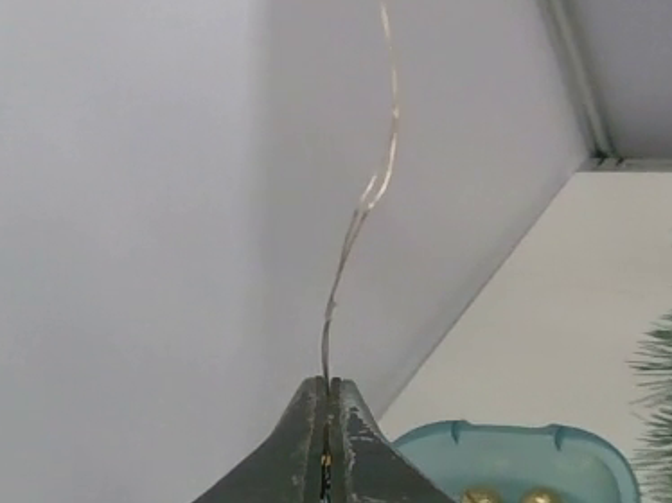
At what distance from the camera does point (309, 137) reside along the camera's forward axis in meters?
0.745

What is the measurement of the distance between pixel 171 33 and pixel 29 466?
39.9 cm

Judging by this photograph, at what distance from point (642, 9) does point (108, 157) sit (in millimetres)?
683

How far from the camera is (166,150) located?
646 mm

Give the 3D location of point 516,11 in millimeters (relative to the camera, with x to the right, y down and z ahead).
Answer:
(234, -308, 933)

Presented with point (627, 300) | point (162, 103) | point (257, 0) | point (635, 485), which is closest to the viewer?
point (635, 485)

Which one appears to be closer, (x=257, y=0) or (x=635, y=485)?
(x=635, y=485)

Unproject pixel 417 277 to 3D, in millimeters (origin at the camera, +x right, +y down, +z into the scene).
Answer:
(100, 33, 863)

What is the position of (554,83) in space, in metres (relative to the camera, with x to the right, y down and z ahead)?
(0.305, -0.233, 0.999)

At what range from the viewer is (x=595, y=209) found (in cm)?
93.5

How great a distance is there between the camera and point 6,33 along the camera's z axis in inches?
21.89

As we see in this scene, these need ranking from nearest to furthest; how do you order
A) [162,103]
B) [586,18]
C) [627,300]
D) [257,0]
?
[162,103], [257,0], [627,300], [586,18]

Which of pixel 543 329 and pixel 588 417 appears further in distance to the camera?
pixel 543 329

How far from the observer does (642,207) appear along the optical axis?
2.924ft

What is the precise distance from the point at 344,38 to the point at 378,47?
0.048 meters

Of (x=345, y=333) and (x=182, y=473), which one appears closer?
(x=182, y=473)

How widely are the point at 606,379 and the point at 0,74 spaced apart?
2.026 ft

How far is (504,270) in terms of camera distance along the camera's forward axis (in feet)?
3.049

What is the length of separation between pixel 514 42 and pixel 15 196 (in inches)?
25.77

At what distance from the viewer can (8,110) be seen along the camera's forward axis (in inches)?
22.05

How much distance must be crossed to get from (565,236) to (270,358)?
43.3cm

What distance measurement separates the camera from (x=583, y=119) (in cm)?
104.1

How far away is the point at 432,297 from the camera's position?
88.2 centimetres
